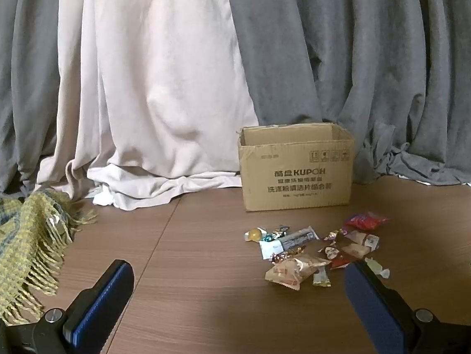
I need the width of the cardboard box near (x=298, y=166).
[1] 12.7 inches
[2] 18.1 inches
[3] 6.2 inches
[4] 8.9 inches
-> [4]
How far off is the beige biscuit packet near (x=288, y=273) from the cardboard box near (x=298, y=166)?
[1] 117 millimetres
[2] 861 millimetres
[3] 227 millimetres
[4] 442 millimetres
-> [3]
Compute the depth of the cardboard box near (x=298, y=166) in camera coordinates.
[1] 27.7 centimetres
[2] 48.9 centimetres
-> [2]
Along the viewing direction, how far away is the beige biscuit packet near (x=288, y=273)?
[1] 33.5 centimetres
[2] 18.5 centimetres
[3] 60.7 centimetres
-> [1]
